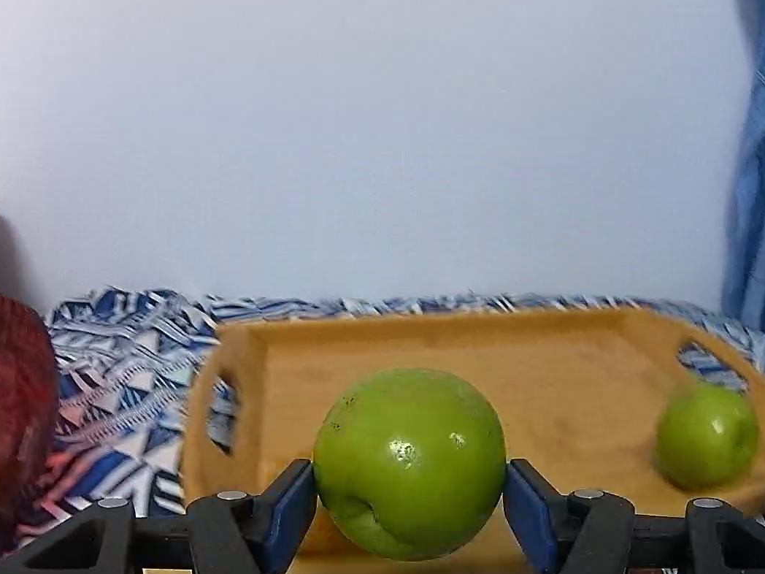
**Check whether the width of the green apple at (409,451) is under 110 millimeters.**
Yes.

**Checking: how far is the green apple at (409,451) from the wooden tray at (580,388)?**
About 263 millimeters.

